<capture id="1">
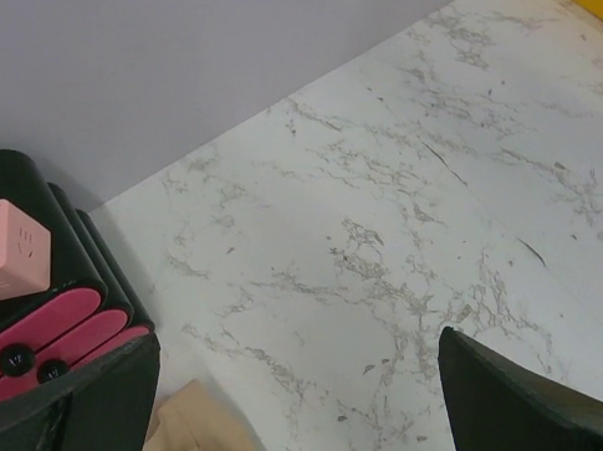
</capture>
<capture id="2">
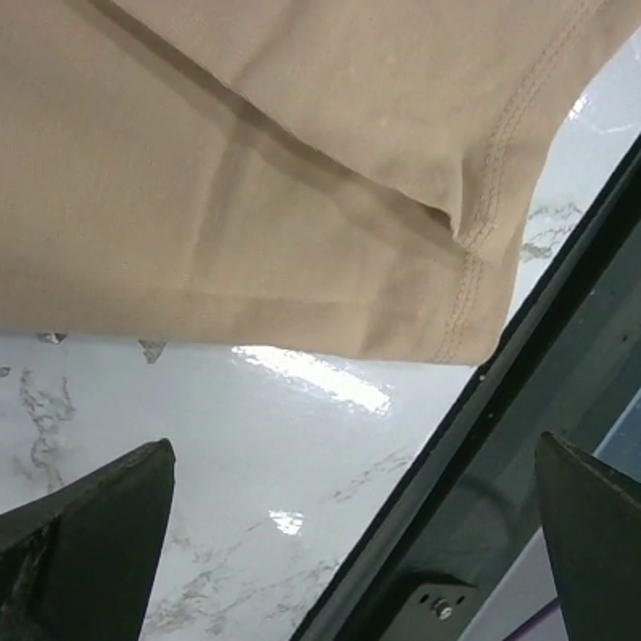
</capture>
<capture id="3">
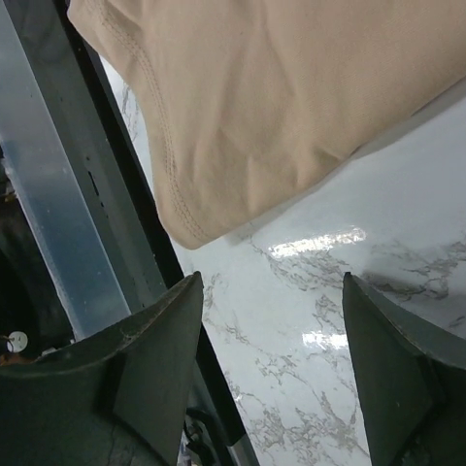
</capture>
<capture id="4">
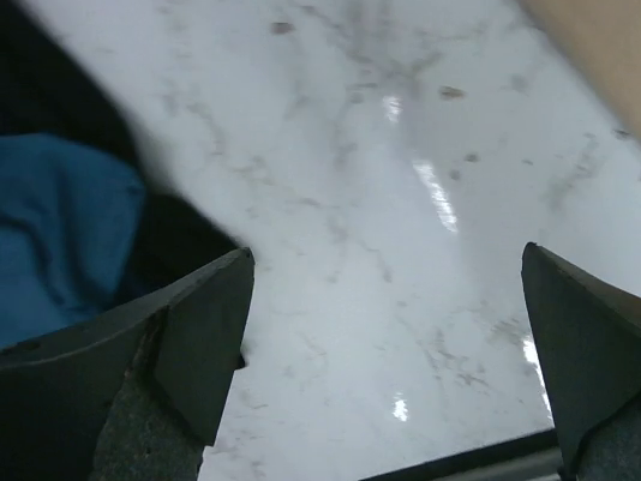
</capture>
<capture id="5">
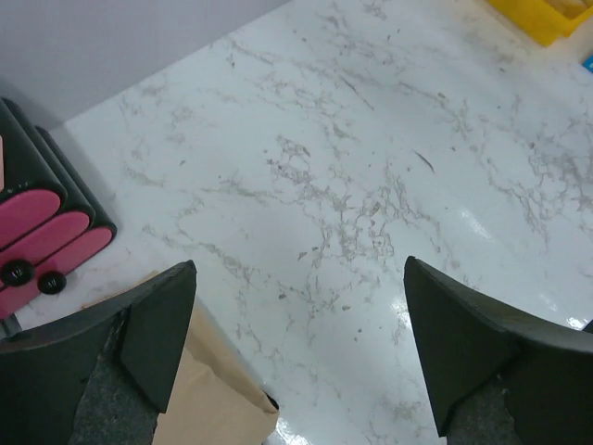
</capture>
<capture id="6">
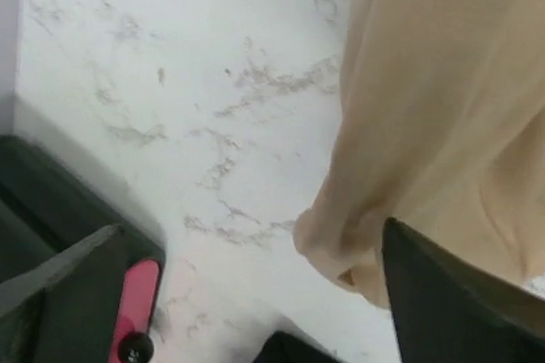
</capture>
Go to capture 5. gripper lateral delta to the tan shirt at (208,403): Left 9 cm
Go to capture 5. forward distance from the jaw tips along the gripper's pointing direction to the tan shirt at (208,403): 1 cm
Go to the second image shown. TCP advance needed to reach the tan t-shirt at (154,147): 5 cm
